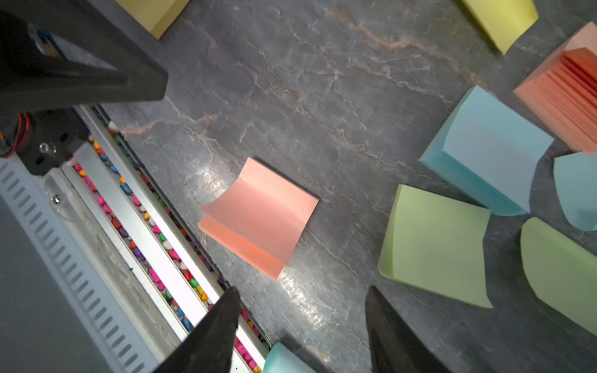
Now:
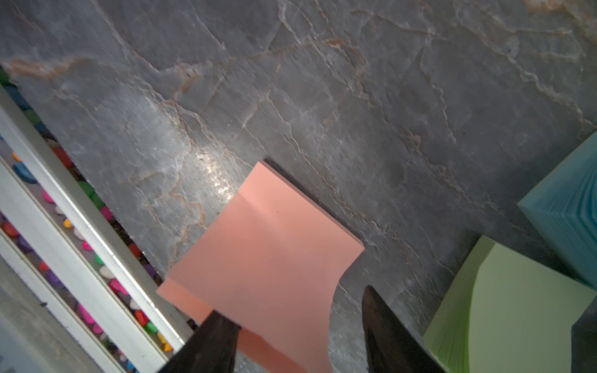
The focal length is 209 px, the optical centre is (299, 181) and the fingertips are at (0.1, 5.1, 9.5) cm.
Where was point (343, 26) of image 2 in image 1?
[288, 80]
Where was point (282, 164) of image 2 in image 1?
[264, 159]
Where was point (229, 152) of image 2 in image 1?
[234, 157]
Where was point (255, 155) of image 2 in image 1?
[248, 156]
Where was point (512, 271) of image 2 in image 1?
[421, 203]
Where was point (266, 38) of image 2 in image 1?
[248, 94]
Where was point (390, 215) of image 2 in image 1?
[334, 180]
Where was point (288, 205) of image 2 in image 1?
[268, 180]
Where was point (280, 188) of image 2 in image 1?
[262, 171]
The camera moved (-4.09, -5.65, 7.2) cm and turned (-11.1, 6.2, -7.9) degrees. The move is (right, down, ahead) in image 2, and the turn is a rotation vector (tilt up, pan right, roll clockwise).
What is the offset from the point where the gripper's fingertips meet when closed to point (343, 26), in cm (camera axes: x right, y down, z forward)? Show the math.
In image 1: (288, 80)
Lens distortion: small
Without the rotation = (288, 80) rotated by (11.1, -6.2, 7.9) degrees = (281, 21)
Parallax in x = 281 − 343 = -62 px
Pixels from centre = 281 − 299 = -18 px
Depth = (focal length × move right − pixels from centre × move ahead) / parallax = (209 × (-4.09) − (-18) × 7.2) / (-62) = (-854.81 − (-129.6)) / (-62) = -725.21 / (-62) = 11.7 cm
Right of the camera ≈ 2.4 cm
Down from the camera ≈ -8.1 cm
Offset = (right, down, depth) − fingertips = (2.4, -8.1, 11.7) − (0.1, 5.1, 9.5) = (2.3, -13.2, 2.2) cm
Between the fingers? no
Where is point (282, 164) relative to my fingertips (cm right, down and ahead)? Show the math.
In image 1: (264, 159)
Lens distortion: small
Without the rotation = (264, 159) rotated by (11.1, -6.2, 7.9) degrees = (245, 109)
Parallax in y = 109 − 164 = -55 px
Pixels from centre = 109 − 181 = -72 px
Depth = (focal length × move down − pixels from centre × move ahead) / parallax = (209 × (-5.65) − (-72) × 7.2) / (-55) = (-1180.85 − (-518.4)) / (-55) = -662.45 / (-55) = 12.0 cm
Right of the camera = (x − centre x) × depth / focal length = (282 − 299) × 12.0 / 209 = -1.0 cm
Down from the camera = (y − centre y) × depth / focal length = (164 − 181) × 12.0 / 209 = -1.0 cm
Offset = (right, down, depth) − fingertips = (-1.0, -1.0, 12.0) − (0.1, 5.1, 9.5) = (-1.1, -6.1, 2.5) cm
Between the fingers? no
